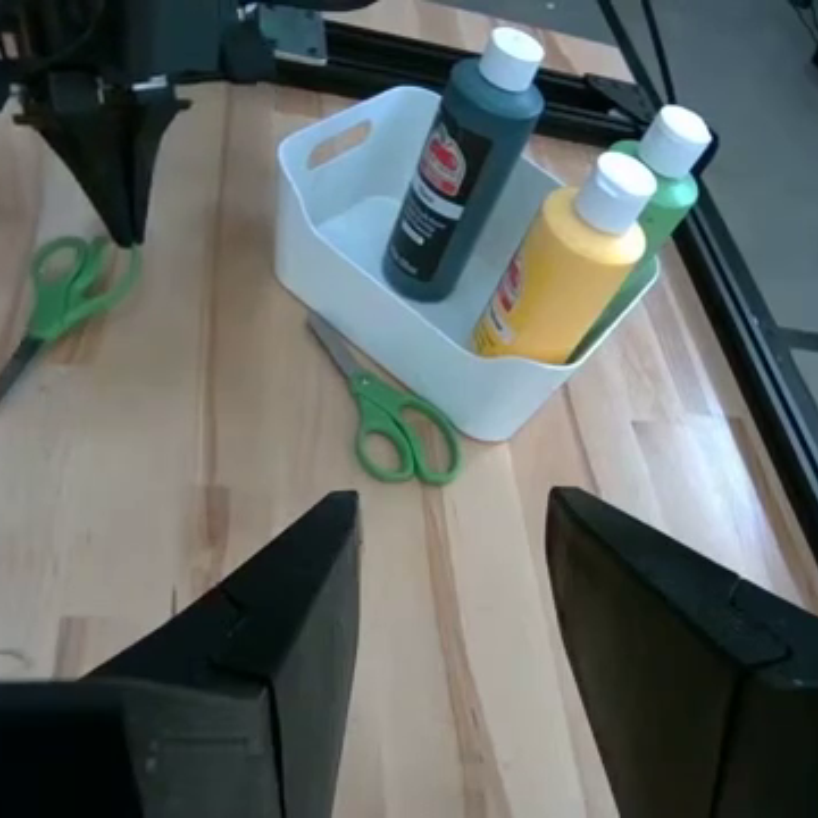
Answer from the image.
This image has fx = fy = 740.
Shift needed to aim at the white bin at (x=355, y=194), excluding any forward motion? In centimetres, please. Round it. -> left: 4; up: 2
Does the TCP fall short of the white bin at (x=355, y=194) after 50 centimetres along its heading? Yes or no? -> no
